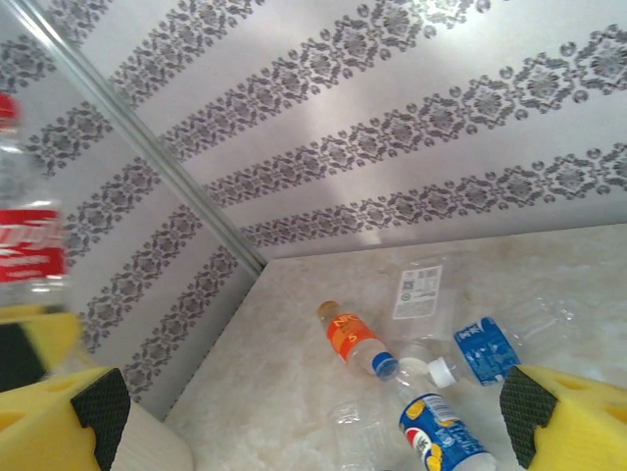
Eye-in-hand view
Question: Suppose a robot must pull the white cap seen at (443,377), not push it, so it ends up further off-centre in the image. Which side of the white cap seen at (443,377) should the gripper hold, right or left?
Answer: right

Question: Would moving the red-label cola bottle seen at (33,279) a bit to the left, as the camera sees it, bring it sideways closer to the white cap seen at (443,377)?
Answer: no

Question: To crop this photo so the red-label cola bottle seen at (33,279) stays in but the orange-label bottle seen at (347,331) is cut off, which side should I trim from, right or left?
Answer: right

